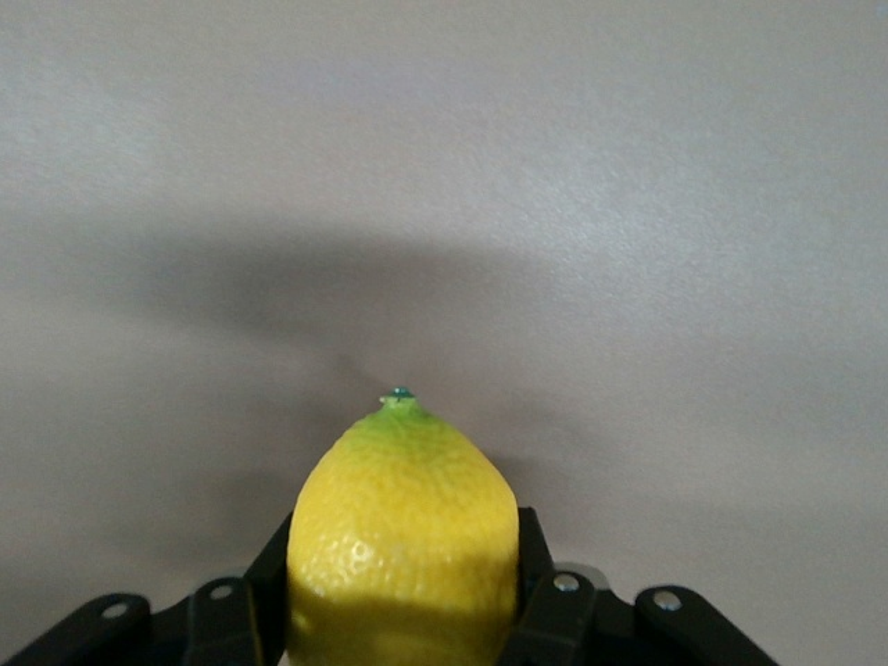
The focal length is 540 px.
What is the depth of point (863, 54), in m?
0.16
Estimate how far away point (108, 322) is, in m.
0.18
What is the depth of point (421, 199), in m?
0.17
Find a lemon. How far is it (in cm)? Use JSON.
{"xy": [403, 548], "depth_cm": 10.2}
